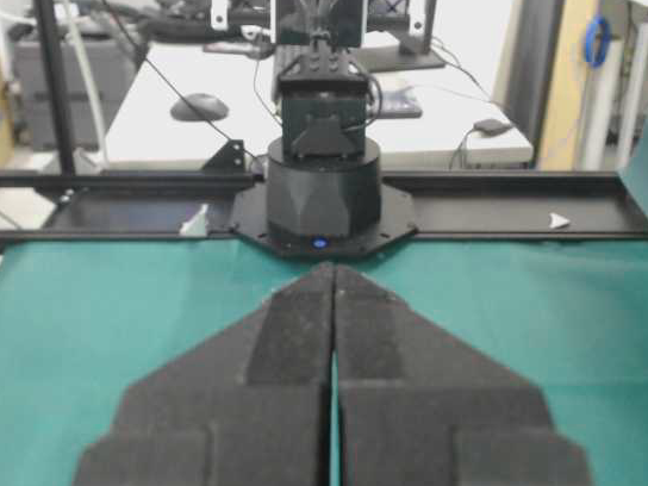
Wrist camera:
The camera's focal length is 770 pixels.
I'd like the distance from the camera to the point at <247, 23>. 74.4 centimeters
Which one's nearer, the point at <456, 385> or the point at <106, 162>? the point at <456, 385>
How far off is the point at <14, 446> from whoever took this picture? 54.2 centimeters
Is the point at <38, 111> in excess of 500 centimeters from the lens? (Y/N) N
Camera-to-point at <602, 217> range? 89.5 centimeters
